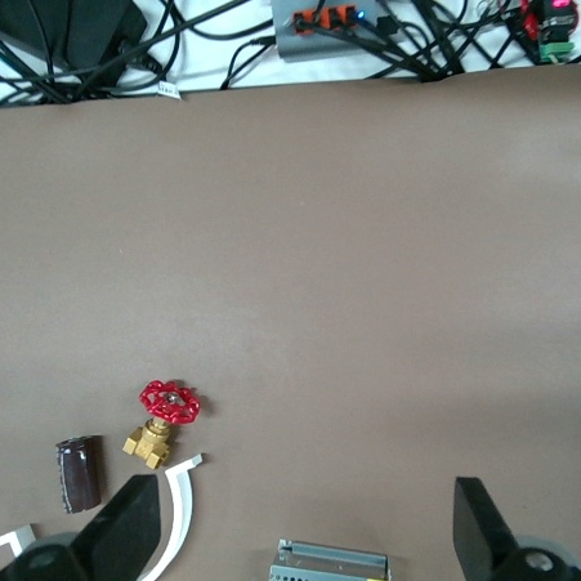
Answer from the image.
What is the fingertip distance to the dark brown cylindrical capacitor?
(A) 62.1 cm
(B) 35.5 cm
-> B
